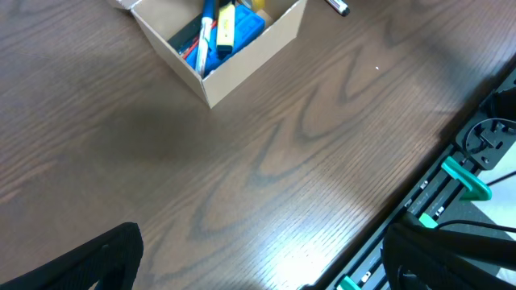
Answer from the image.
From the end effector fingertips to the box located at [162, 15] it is 38.2 centimeters.
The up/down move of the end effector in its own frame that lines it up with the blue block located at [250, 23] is 6.3 centimeters up.
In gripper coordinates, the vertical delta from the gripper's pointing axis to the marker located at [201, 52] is 2.5 centimeters up.
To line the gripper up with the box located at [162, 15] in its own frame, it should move 14.0 centimeters left and 7.5 centimeters up.
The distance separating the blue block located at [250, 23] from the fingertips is 39.5 centimeters.
